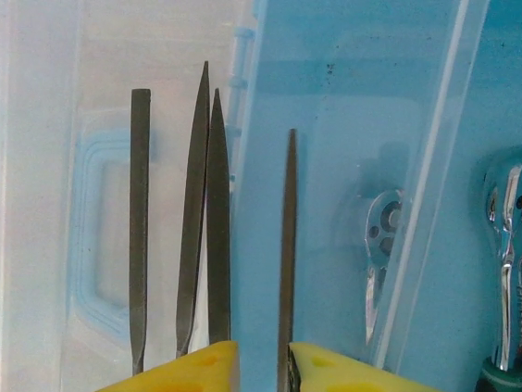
Rotate this picture by 180°. Which side is the ratchet at [521, 241] on relative to the file at [287, 232], right or left?
=> Left
Pulling a string tight with the file at [287, 232] as the anchor and the ratchet at [521, 241] as the far end, which way does it stretch in the image, right or left?
=> Right
